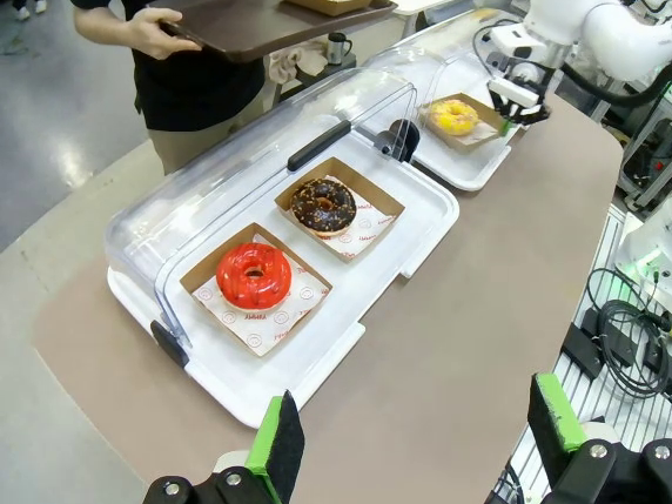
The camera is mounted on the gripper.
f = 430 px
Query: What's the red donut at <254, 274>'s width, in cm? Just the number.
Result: 9
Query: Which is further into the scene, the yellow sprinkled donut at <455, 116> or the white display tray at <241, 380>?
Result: yellow sprinkled donut
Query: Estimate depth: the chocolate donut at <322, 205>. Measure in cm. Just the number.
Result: 59
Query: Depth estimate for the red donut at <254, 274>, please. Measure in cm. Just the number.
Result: 51
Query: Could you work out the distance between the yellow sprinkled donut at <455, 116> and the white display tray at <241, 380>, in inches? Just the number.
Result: 23
